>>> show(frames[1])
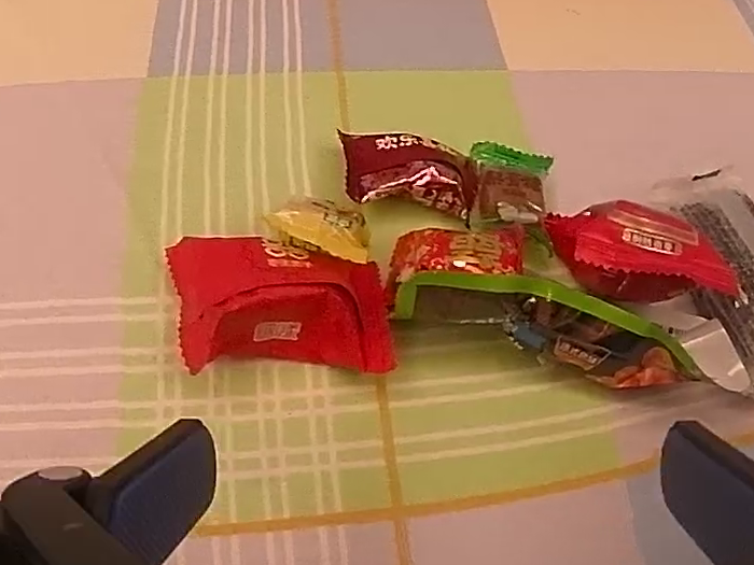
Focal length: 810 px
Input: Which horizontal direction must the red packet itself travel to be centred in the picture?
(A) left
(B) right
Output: B
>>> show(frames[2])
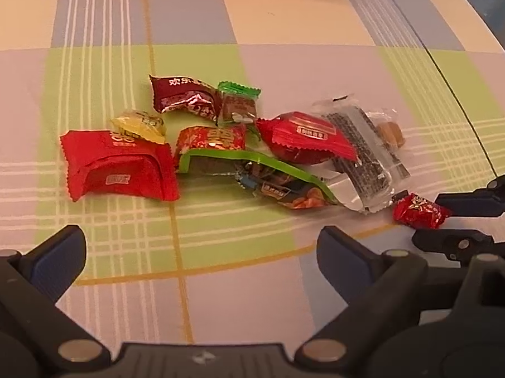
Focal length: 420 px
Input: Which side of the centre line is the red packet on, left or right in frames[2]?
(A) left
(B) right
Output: A
